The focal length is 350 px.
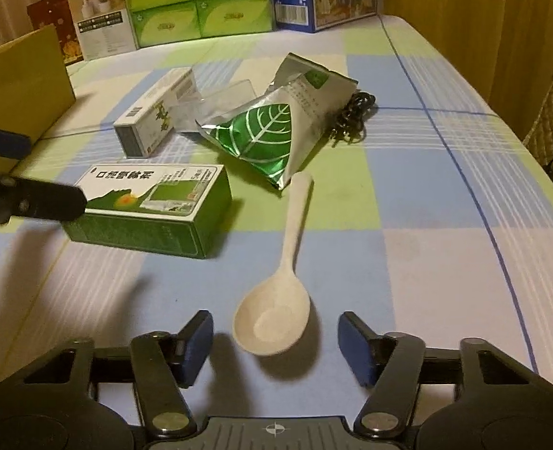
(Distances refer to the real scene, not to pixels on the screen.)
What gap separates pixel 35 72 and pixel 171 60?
230 millimetres

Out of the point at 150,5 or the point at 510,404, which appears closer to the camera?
the point at 510,404

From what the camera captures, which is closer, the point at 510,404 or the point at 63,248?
the point at 510,404

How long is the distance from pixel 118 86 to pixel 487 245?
1.664 ft

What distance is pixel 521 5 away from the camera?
1.863 ft

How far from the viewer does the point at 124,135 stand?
11.61 inches

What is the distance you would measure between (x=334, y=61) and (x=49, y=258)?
40.9 centimetres

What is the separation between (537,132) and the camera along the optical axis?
2.254 feet

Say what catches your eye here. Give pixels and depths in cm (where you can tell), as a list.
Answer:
- cardboard box (3,89): 29.6 cm
- green leaf foil pouch (276,128): 26.3 cm
- black cable (352,113)
- white spoon (281,290): 17.8 cm
- long white box (156,111): 31.2 cm

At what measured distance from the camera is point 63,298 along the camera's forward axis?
0.196 m

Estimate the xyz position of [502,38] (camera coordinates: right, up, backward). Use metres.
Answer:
(0.538, 0.448, -0.637)

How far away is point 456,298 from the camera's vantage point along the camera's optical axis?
0.576ft

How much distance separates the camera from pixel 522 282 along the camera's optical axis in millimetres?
175

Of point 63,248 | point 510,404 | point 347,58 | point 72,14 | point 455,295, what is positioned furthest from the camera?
point 72,14

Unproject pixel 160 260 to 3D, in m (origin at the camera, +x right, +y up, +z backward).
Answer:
(-0.072, -0.022, -0.215)

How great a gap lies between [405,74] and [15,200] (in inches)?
16.95

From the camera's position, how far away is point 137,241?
216 mm

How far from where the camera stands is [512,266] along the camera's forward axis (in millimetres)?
185
